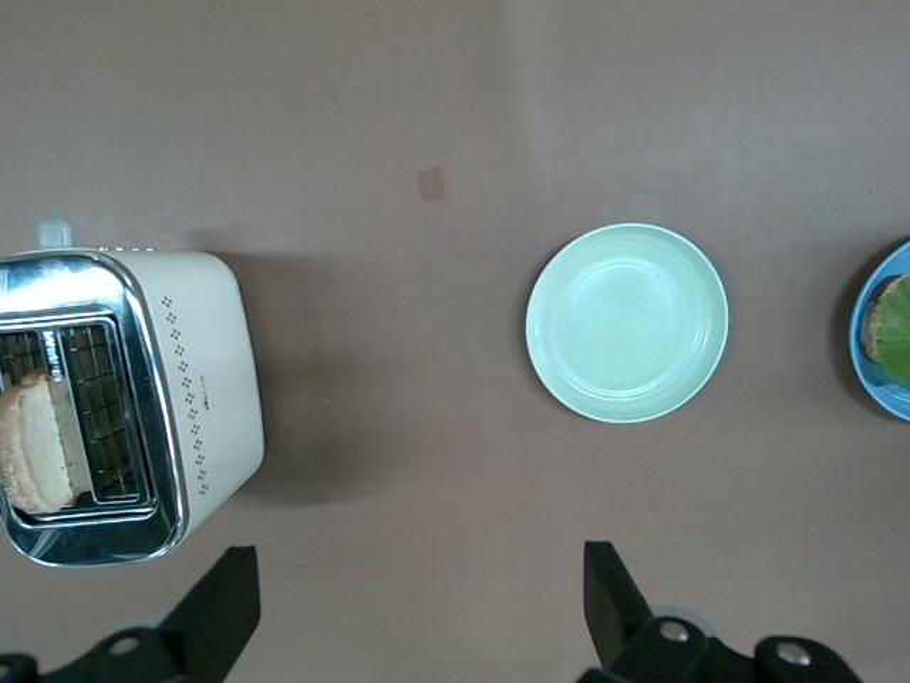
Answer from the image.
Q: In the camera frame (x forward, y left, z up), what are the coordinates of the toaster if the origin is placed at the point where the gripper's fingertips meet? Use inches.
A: (12.1, 8.1, 1.2)
